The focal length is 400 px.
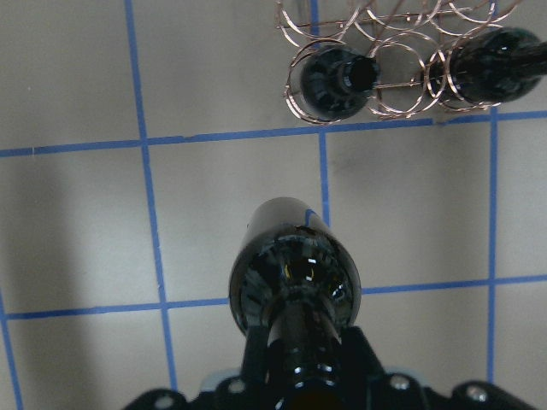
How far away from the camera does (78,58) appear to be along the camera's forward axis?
1.711ft

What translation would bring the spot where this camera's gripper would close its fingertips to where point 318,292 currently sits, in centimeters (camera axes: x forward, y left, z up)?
(2.4, -0.8, 1.8)

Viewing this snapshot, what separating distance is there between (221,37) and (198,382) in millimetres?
500

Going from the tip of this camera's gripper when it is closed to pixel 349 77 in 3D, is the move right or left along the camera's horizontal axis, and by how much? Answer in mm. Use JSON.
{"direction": "right", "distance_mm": 40}

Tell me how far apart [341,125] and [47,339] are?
1.744ft

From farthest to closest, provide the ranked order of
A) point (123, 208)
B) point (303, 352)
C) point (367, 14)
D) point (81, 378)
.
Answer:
point (81, 378), point (123, 208), point (367, 14), point (303, 352)

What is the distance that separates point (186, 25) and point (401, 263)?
0.441 metres

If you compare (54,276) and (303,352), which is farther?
(54,276)

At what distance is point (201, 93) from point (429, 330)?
1.561ft

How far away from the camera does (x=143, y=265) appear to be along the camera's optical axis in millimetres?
568

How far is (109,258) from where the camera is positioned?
0.566m

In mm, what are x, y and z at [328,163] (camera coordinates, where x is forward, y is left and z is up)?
(548, -69, 54)

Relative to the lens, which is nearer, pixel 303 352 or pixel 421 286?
pixel 303 352

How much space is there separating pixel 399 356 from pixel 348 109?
1.335 feet

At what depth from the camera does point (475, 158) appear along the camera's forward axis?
54.9 centimetres

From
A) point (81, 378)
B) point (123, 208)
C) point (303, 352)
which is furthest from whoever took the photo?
point (81, 378)

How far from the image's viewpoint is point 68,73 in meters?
0.524

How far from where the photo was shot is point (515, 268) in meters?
0.576

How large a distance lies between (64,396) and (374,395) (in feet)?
2.150

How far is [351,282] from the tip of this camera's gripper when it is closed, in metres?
0.058

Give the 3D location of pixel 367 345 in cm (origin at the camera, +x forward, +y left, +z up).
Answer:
(13.9, -3.1, -5.1)

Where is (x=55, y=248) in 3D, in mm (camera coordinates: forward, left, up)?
(563, 319, -65)

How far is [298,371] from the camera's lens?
119 mm

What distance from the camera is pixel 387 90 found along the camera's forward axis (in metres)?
0.533

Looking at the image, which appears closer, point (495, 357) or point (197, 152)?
point (197, 152)

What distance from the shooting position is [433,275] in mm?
576

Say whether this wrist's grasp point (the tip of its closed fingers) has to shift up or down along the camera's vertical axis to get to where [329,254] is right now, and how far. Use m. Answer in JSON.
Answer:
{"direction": "up", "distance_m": 0.033}
